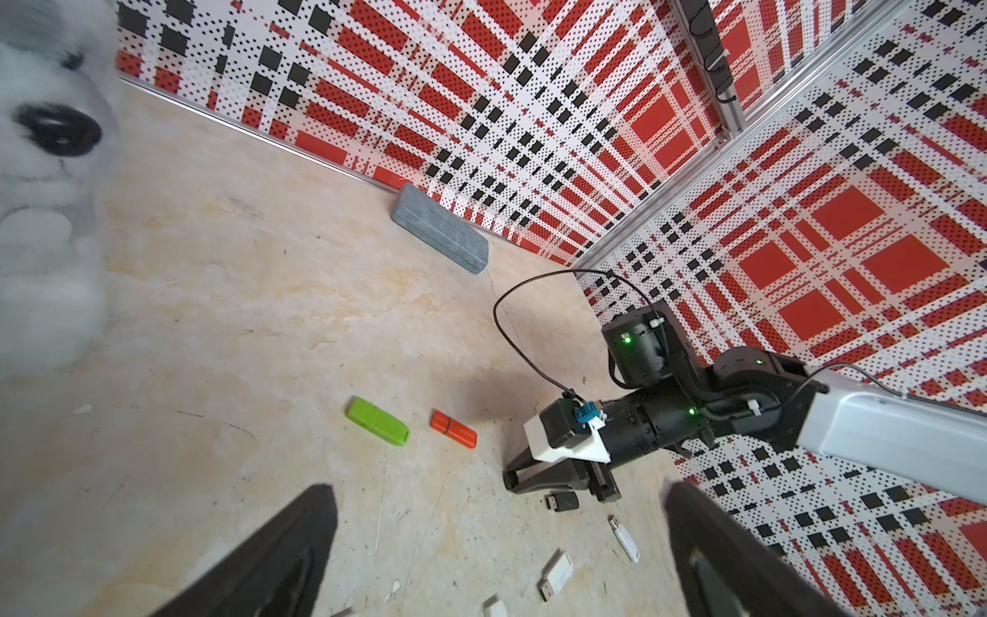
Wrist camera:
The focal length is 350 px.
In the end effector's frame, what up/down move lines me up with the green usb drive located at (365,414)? Down 133 mm
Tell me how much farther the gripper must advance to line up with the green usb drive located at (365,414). 172 mm
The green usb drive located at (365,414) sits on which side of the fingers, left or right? Left
